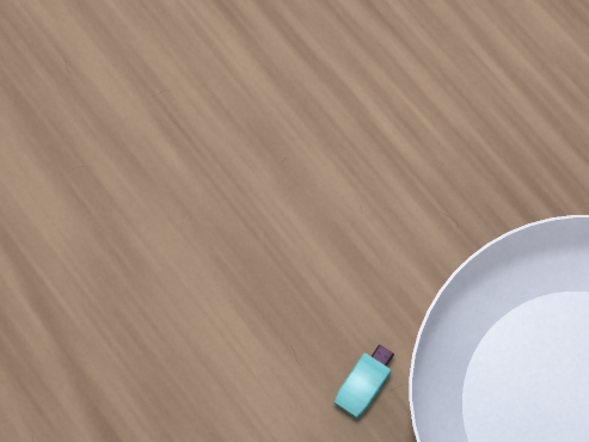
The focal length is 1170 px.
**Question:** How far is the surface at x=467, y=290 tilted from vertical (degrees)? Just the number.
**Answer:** 31

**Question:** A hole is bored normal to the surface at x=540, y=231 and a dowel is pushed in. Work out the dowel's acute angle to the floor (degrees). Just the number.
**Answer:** 8

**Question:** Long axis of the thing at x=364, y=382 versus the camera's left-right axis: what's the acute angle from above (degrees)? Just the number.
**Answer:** 55

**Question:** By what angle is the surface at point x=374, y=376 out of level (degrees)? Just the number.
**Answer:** 0

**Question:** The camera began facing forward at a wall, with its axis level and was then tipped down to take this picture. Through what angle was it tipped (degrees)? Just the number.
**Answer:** 71

